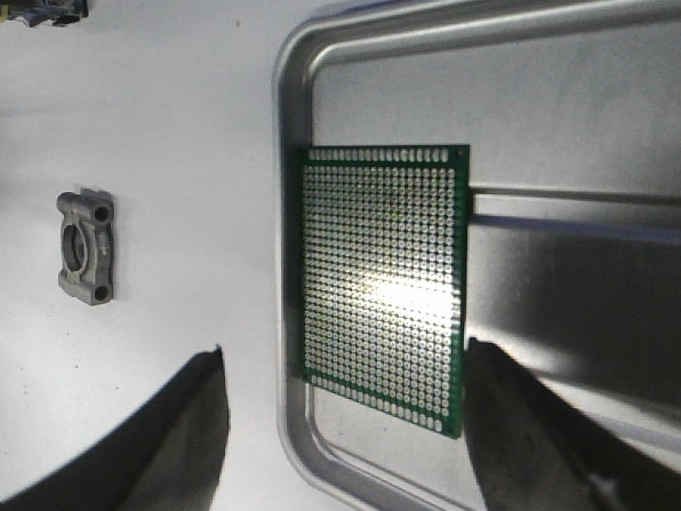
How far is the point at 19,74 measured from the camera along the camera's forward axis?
330 millimetres

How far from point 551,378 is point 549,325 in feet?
0.04

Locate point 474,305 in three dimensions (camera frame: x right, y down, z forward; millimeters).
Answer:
(35, 13, 150)

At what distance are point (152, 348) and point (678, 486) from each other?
24.0cm

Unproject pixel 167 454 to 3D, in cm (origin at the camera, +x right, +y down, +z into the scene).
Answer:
(-2.5, 2.9, 8.3)

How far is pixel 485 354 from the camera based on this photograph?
107 millimetres

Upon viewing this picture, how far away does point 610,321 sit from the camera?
0.13m

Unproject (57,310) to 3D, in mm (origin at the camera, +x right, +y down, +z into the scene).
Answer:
(-169, 33, 338)

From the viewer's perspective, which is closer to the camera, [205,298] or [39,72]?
[205,298]

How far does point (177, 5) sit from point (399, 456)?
0.610ft

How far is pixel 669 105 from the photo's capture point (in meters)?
0.12

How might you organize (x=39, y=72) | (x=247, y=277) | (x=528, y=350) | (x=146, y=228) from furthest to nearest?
(x=39, y=72)
(x=146, y=228)
(x=247, y=277)
(x=528, y=350)

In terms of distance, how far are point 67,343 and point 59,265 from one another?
1.82 inches

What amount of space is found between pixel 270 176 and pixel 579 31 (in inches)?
4.33

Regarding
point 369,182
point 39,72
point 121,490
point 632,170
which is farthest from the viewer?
point 39,72

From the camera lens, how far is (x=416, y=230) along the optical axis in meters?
0.16

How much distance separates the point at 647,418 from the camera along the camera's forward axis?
0.13m

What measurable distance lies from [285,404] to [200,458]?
0.10 meters

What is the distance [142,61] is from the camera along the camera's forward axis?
24.2cm

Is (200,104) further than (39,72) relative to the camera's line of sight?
No

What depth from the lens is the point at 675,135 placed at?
11.5cm

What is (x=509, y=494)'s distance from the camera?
3.70 inches

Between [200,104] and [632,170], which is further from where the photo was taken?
[200,104]
